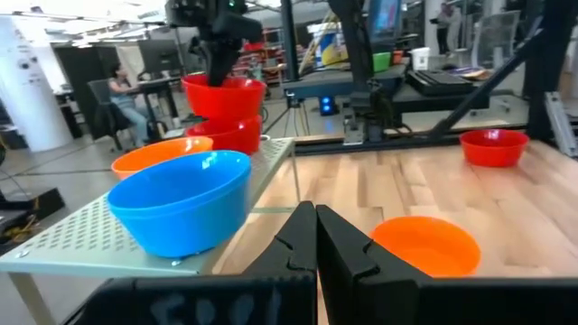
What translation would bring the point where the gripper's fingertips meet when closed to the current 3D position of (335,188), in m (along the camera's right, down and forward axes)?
(0.092, 0.032, 0.569)

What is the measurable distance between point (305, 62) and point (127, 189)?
145.5 cm

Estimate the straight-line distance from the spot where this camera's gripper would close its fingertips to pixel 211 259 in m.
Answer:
0.154

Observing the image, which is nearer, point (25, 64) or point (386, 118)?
point (386, 118)

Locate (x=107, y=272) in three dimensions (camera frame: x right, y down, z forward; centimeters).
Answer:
(-15.2, 8.8, 24.0)

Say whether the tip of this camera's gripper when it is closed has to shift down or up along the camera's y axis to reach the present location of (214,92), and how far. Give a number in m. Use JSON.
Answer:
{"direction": "up", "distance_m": 0.120}

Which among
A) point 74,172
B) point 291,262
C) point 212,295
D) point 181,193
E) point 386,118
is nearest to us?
point 212,295

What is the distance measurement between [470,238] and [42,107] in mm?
5909

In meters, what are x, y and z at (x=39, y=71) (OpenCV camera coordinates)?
(-3.851, -1.446, 4.420)

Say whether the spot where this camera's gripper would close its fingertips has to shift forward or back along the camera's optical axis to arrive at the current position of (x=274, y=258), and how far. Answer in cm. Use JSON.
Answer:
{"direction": "back", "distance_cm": 4.4}

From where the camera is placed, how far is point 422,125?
37.25 inches

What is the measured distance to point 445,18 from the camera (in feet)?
13.033

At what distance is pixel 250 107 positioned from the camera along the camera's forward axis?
1.417 feet

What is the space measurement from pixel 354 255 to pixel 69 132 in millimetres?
6072

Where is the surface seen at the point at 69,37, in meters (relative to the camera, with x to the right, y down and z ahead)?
(-3.374, -1.965, 4.407)

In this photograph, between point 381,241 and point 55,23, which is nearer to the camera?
point 381,241

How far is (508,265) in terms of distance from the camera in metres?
0.383

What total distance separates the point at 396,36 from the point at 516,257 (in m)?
1.154

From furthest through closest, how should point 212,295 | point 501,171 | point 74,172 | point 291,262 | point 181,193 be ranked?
1. point 74,172
2. point 501,171
3. point 181,193
4. point 291,262
5. point 212,295

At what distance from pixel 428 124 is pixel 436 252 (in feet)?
2.165

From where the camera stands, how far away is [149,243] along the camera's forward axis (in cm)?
22.2

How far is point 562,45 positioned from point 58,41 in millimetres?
5801

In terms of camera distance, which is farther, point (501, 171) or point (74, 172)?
point (74, 172)

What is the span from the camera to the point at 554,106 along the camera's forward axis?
67.8 centimetres

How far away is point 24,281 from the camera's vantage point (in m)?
0.280

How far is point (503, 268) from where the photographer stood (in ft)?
1.243

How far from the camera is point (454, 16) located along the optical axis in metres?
3.942
